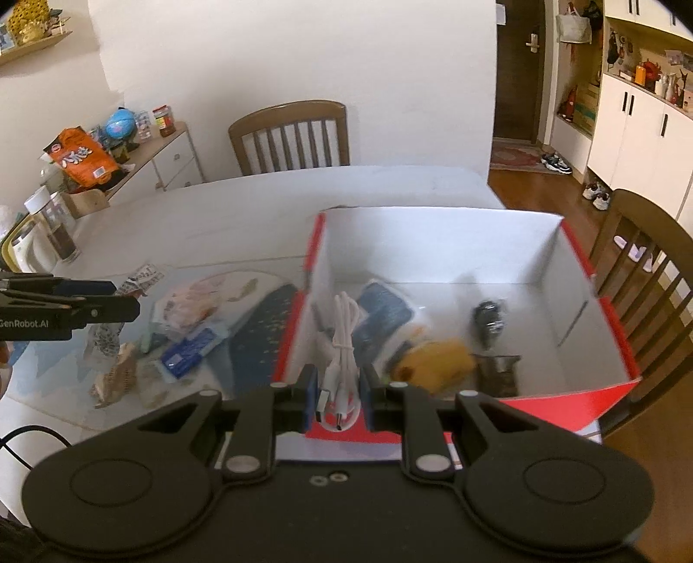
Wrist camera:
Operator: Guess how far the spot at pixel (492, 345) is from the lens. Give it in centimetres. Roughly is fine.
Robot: 32 cm
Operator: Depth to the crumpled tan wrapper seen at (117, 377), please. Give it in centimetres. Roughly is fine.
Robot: 30 cm
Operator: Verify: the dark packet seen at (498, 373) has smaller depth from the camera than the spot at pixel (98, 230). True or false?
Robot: true
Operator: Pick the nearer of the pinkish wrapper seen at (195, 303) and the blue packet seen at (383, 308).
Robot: the blue packet
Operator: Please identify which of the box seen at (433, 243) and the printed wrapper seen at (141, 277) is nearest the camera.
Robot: the printed wrapper
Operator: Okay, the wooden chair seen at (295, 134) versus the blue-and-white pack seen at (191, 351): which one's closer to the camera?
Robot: the blue-and-white pack
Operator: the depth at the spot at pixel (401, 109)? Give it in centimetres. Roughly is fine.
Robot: 110 cm
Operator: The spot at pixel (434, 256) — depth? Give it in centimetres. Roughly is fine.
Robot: 36 cm
